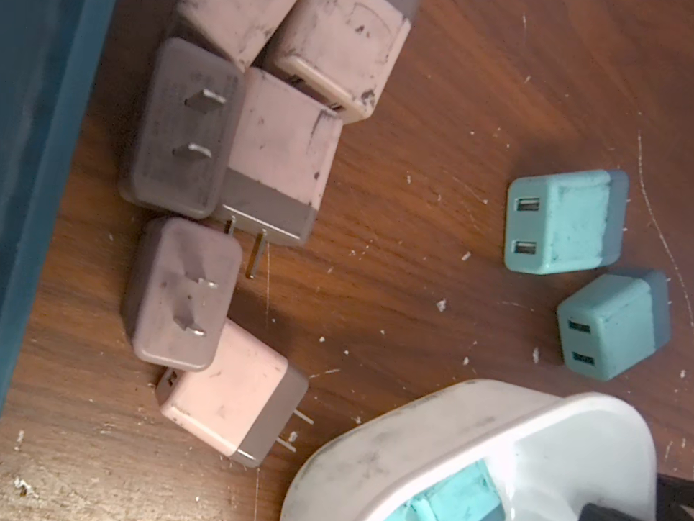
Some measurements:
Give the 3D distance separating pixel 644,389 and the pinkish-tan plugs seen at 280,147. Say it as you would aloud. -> twelve inches
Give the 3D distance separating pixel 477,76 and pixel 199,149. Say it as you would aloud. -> six inches
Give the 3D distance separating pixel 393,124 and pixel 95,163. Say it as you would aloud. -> five inches
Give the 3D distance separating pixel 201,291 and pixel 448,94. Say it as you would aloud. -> six inches
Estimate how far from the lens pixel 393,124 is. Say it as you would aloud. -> nine inches
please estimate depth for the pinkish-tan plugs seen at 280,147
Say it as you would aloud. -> seven inches
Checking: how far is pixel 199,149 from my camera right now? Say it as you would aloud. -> five inches
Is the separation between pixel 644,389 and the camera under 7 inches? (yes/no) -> no
